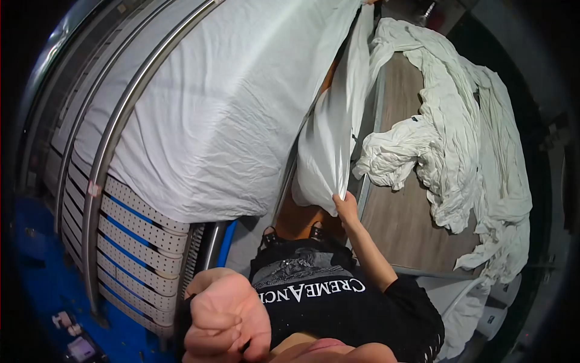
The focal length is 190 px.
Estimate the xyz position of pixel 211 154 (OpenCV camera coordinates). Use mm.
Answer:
(-220, -87, 459)

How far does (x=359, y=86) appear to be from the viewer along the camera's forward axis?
92.2 cm

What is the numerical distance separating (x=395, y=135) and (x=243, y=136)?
0.74 meters

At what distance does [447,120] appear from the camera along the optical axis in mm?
765

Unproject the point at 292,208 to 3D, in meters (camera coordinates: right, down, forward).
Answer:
(-0.003, 0.159, 1.391)

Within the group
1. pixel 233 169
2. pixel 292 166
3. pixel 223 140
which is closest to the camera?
pixel 223 140

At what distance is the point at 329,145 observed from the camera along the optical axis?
0.83 metres

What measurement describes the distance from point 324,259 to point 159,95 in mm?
658

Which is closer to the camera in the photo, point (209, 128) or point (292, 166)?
point (209, 128)

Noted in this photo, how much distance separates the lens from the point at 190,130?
16.67 inches

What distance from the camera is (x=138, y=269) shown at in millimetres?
356

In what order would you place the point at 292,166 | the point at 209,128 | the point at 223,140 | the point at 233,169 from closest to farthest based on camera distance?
the point at 209,128 < the point at 223,140 < the point at 233,169 < the point at 292,166

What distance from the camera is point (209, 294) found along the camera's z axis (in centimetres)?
14.6

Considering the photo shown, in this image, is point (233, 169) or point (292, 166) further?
point (292, 166)

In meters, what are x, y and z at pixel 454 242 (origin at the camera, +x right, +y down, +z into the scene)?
(1.043, 0.360, 0.822)

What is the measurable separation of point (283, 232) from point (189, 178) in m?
1.01

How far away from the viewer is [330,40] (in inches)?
39.83

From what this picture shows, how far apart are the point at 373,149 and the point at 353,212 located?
500mm

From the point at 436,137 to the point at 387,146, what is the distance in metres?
0.32

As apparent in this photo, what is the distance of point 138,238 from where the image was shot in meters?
0.37

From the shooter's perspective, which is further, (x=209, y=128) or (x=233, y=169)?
(x=233, y=169)

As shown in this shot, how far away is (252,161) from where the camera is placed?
0.67 m

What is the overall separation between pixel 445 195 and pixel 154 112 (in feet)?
4.34
